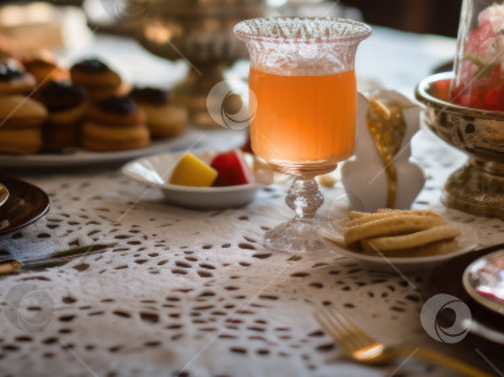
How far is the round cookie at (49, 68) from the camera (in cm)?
148.1
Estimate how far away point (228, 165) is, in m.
1.229
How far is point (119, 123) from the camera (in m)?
1.378
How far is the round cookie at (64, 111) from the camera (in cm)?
138.4
